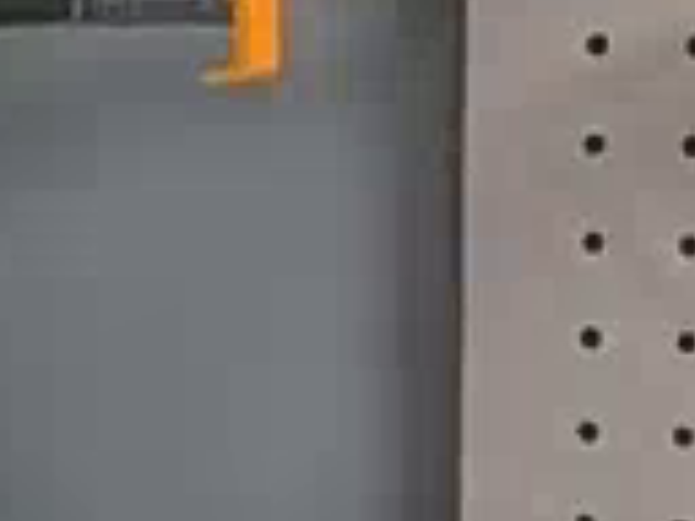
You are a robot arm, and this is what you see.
Q: Range to the spot at [431, 377], in inches?
A: Around 15.6 inches.
Q: Work out how far the spot at [301, 453] is from the camera's viewpoint. (Unit: inches)
A: Around 16.2 inches.
Q: Along the viewing direction, how far away is the spot at [442, 78], in inches?
A: Around 15.0 inches.
Q: In this picture, how far from the camera is the spot at [181, 317], in inches?
A: Around 16.5 inches.
Q: Determine whether the spot at [57, 507] is located at a distance greater than 42 inches from the camera.
A: No.
Q: If I'm looking through this camera, how far away is the spot at [572, 366], in inches?
A: Around 13.8 inches.
Q: How far does the spot at [605, 409] lie from the point of view of this shot, in inches?
A: Around 13.8 inches.
Q: Q: distance between the spot at [181, 317] and the spot at [301, 453], in inches?
A: Around 2.4 inches.
